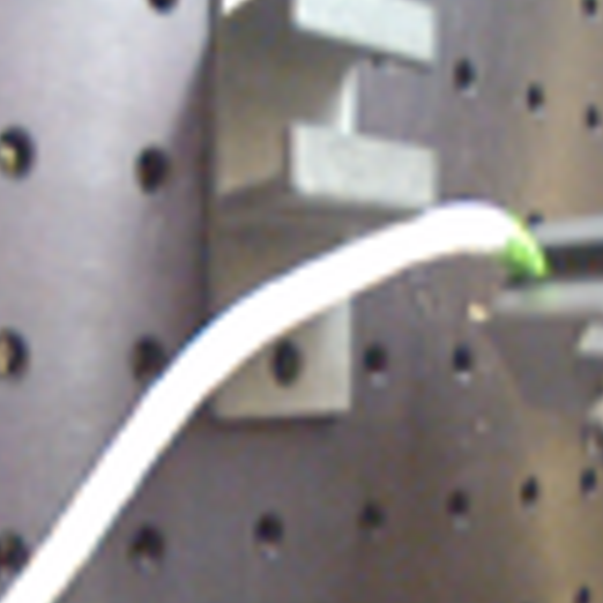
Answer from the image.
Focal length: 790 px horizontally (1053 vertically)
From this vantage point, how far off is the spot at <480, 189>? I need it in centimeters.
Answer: 17.2 centimeters.
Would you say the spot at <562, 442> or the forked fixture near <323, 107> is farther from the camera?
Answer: The spot at <562, 442>.
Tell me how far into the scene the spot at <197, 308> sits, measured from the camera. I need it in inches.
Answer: 5.3 inches.
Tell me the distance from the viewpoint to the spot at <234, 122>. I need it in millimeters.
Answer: 134 millimeters.
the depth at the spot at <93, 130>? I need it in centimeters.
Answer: 12.4 centimeters.
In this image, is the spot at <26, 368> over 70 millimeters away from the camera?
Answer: Yes.
